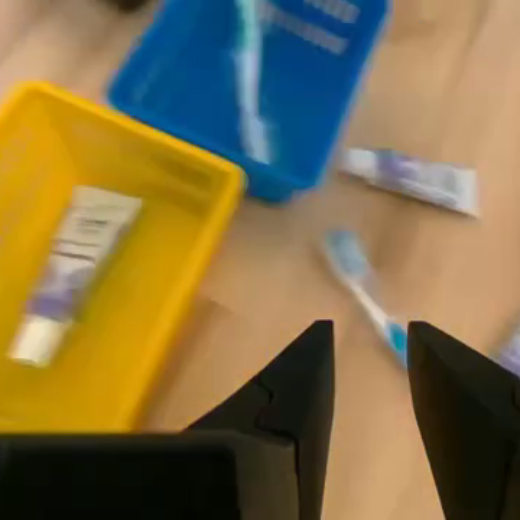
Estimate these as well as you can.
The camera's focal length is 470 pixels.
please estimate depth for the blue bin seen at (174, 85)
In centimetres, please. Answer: Approximately 29.3 cm
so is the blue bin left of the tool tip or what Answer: Yes
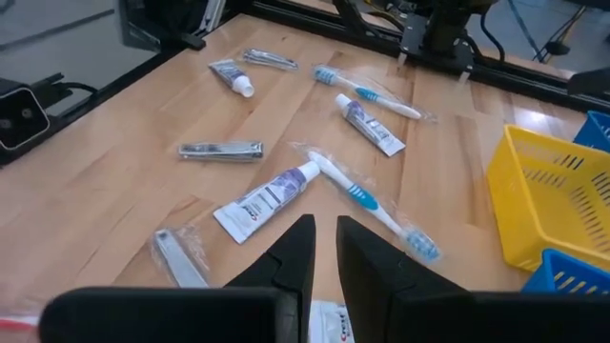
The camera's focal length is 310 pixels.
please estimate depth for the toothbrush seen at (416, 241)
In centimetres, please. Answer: Approximately 25.2 cm
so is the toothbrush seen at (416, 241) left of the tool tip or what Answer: No
